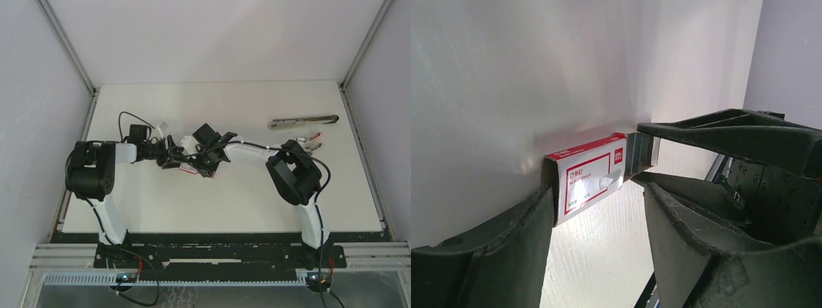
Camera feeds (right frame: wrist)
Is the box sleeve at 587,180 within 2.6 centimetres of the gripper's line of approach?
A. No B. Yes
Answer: B
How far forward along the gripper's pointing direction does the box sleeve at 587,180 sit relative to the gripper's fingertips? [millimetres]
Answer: 13 millimetres
